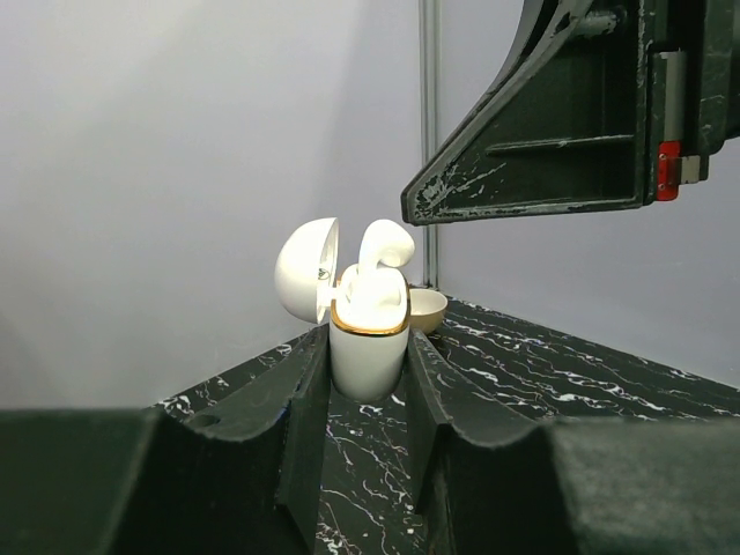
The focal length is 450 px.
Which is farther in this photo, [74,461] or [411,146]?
[411,146]

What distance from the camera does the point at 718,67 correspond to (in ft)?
0.464

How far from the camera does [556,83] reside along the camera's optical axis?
0.155m

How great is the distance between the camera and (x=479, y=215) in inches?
6.42

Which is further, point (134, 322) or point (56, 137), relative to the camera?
point (134, 322)

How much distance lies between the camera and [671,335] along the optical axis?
0.755 metres

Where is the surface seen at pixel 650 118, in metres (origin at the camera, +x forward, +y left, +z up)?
(0.147, -0.092, 0.054)

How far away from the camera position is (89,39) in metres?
0.536

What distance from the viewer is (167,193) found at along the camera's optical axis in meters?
0.646

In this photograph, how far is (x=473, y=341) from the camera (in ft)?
2.733

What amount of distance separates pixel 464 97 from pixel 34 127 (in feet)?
2.372

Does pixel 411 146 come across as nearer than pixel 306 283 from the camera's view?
No

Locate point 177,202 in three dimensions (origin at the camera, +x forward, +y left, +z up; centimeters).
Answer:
(66.0, 28.6, 11.6)

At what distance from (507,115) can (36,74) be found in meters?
0.585

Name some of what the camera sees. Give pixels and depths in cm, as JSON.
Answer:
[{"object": "open case", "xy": [368, 341], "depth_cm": 11.7}]

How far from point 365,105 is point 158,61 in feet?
1.257

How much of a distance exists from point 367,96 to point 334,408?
57.4 cm

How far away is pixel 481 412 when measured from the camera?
0.080 metres
